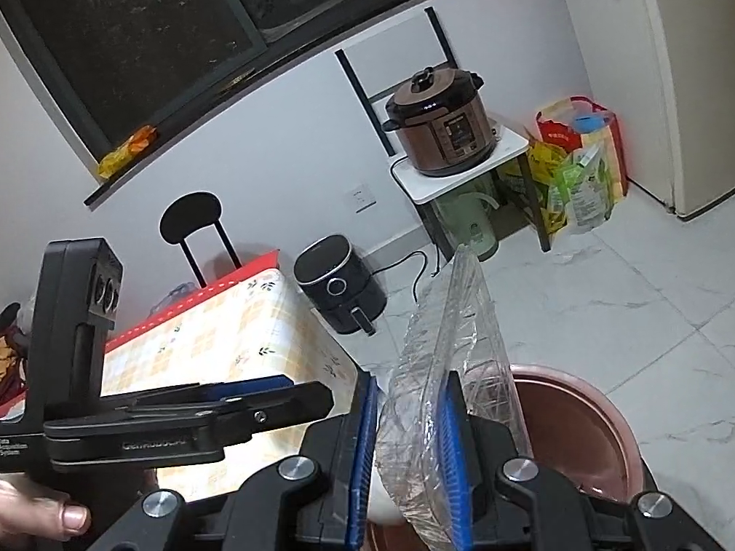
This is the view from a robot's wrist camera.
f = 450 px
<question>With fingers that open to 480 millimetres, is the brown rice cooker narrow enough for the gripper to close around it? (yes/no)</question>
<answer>Yes.</answer>
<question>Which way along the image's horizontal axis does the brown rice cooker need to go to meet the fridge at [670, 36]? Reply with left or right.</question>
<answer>Right.</answer>
